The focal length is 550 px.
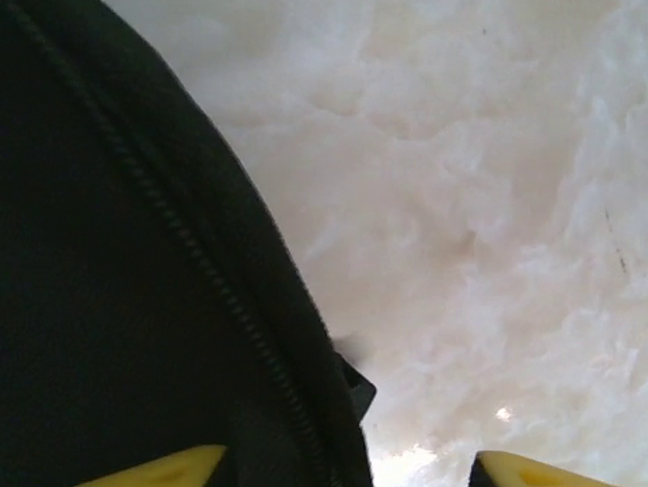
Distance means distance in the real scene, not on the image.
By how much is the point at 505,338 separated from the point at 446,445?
0.053 metres

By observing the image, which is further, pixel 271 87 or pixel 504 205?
pixel 504 205

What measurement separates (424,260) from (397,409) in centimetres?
6.3

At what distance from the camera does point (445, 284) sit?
0.228 metres

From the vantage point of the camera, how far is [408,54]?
0.717 feet

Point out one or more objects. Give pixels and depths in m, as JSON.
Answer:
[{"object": "bare table", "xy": [584, 145], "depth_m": 0.239}]

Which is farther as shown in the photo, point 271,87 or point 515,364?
point 515,364

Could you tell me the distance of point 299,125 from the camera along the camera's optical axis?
0.691 feet

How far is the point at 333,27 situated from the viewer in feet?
0.693

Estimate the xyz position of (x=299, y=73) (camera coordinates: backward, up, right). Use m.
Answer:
(-0.210, 0.063, -0.009)

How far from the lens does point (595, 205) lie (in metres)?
0.242

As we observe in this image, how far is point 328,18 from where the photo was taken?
21.1 centimetres

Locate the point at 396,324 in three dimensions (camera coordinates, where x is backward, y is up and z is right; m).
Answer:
(-0.224, -0.033, 0.030)

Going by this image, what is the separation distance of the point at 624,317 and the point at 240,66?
0.662ft

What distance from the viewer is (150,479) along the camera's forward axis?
0.077 m

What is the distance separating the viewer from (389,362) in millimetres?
224

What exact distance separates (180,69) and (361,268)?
9.9 centimetres
